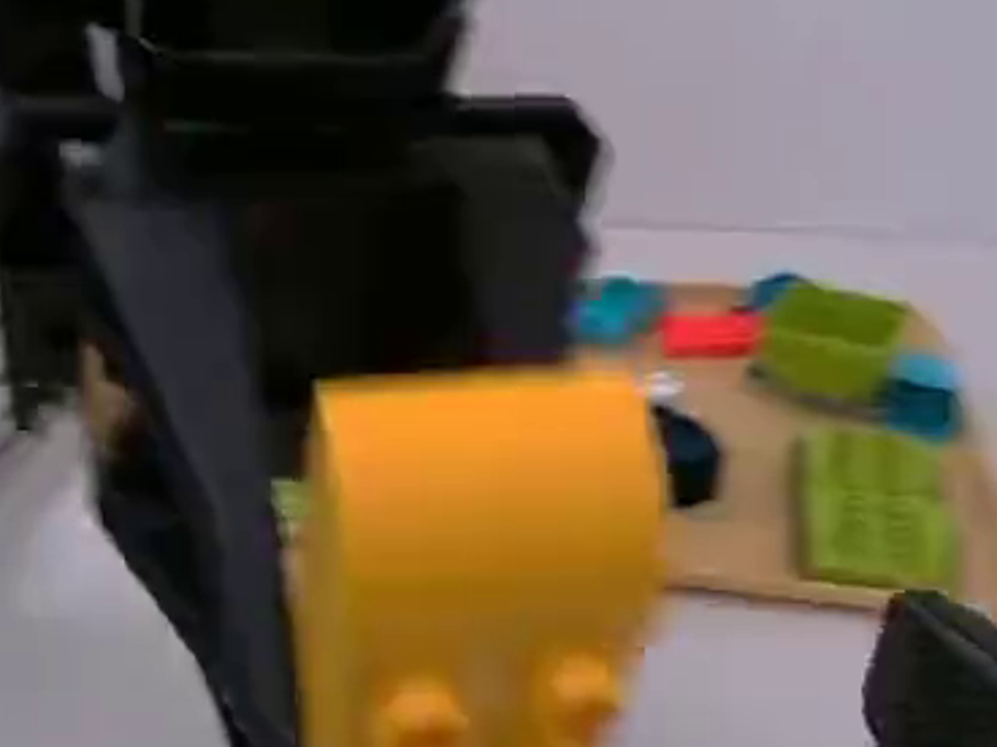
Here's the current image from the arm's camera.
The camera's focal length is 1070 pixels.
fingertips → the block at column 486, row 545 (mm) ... 13
